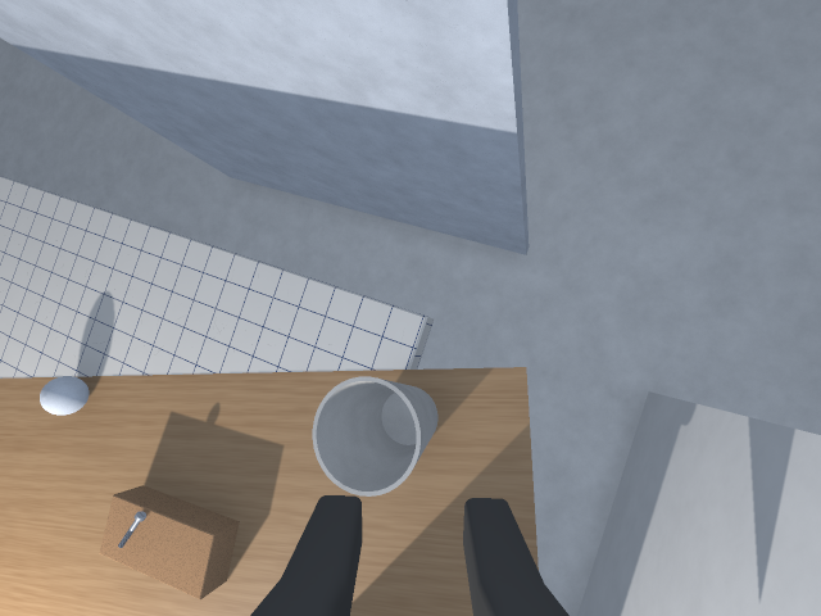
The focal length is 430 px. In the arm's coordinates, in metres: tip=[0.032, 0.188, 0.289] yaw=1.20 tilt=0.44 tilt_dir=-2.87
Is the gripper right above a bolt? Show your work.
Bolt: pixel (137, 520)
Spot straight below the gripper: (504, 401)
Error right in the picture ≈ -0.335 m
Error up in the picture ≈ -0.121 m
Picture right, in the arm's axes = (cos(yaw), sin(yaw)) = (cos(1.20), sin(1.20)) = (0.362, 0.932)
Picture up, in the arm's axes = (-sin(yaw), cos(yaw)) = (-0.932, 0.362)
Move = error right × picture right + error up × picture up = -0.335 × (0.362, 0.932) + (-0.121) × (-0.932, 0.362) = (-0.008, -0.356) m
New position = tip + move = (0.032, 0.188) + (-0.008, -0.356) = (0.024, -0.168) m
Distance to move = √((-0.008)² + (-0.356)²) = 0.356 m
Lined up (within 0.02 m)? 0.356 ≥ 0.02, so no
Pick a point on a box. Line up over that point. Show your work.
Box: pixel (171, 540)
Spot straight below the gripper: (504, 401)
Error right in the picture ≈ -0.303 m
Error up in the picture ≈ -0.138 m
Picture right, in the arm's axes = (cos(yaw), sin(yaw)) = (cos(1.20), sin(1.20)) = (0.362, 0.932)
Picture up, in the arm's axes = (-sin(yaw), cos(yaw)) = (-0.932, 0.362)
Move = error right × picture right + error up × picture up = -0.303 × (0.362, 0.932) + (-0.138) × (-0.932, 0.362) = (0.019, -0.332) m
New position = tip + move = (0.032, 0.188) + (0.019, -0.332) = (0.051, -0.144) m
Distance to move = √(0.019² + (-0.332)²) = 0.333 m
Already lined up (within 0.02 m)? 0.333 ≥ 0.02, so no
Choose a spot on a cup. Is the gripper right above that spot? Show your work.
Cup: pixel (372, 434)
Spot straight below the gripper: (504, 401)
Error right in the picture ≈ -0.109 m
Error up in the picture ≈ -0.031 m
Picture right, in the arm's axes = (cos(yaw), sin(yaw)) = (cos(1.20), sin(1.20)) = (0.362, 0.932)
Picture up, in the arm's axes = (-sin(yaw), cos(yaw)) = (-0.932, 0.362)
Move = error right × picture right + error up × picture up = -0.109 × (0.362, 0.932) + (-0.031) × (-0.932, 0.362) = (-0.011, -0.113) m
New position = tip + move = (0.032, 0.188) + (-0.011, -0.113) = (0.021, 0.075) m
Distance to move = √((-0.011)² + (-0.113)²) = 0.114 m
Lined up (within 0.02 m)? 0.114 ≥ 0.02, so no
